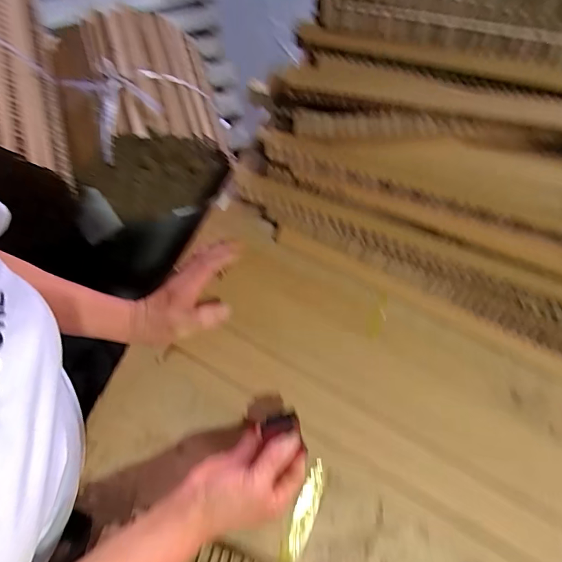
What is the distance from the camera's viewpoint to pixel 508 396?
518 millimetres

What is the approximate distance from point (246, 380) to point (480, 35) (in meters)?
0.483

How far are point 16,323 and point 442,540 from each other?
0.481 meters

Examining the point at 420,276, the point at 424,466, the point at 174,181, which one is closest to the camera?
the point at 424,466

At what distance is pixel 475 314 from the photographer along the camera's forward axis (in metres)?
0.541

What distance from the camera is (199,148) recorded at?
38.95 inches

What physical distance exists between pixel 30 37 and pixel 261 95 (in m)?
0.639

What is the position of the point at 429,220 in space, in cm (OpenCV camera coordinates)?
(18.0, -7.4, 52.4)

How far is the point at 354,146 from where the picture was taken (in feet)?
1.809

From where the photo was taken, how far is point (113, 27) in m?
0.960

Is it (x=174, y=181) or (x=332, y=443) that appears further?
(x=174, y=181)

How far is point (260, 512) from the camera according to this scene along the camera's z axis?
399 mm

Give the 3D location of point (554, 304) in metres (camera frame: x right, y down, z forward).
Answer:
(0.326, 0.028, 0.521)

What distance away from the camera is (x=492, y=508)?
48.4cm

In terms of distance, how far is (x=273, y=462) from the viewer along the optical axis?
16.28 inches

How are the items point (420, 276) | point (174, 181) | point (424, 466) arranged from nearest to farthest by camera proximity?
1. point (424, 466)
2. point (420, 276)
3. point (174, 181)

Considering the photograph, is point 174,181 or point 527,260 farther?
point 174,181

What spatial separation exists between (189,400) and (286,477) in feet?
0.523

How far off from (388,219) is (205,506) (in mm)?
378

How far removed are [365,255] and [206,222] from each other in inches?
9.27

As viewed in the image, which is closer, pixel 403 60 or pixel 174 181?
pixel 403 60

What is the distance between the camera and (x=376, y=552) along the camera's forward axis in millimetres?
484

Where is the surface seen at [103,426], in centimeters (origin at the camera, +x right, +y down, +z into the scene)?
(-22.4, 18.3, 52.6)
